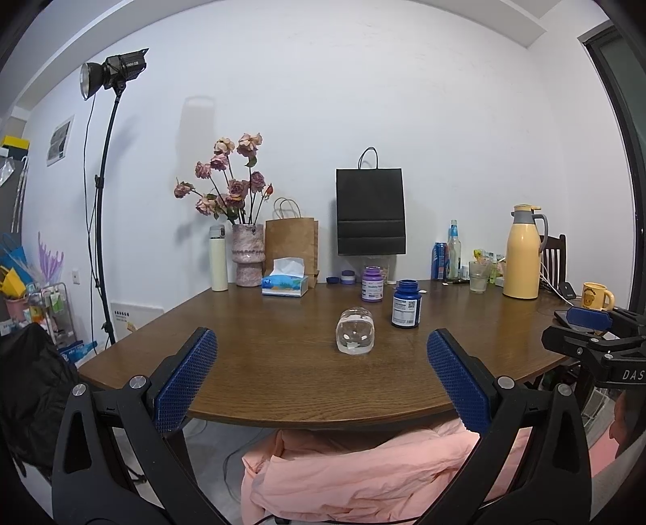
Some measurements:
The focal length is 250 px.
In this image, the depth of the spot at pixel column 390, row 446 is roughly 245 millimeters.
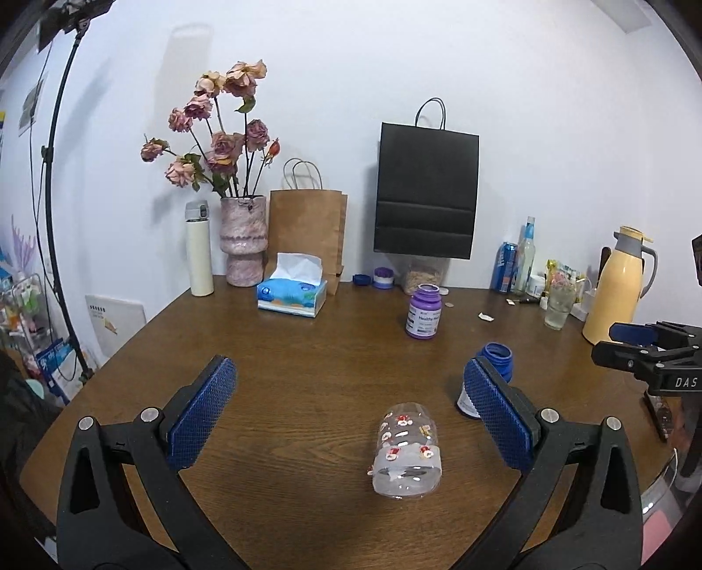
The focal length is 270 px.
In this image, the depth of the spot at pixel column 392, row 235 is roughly 643 millimeters.
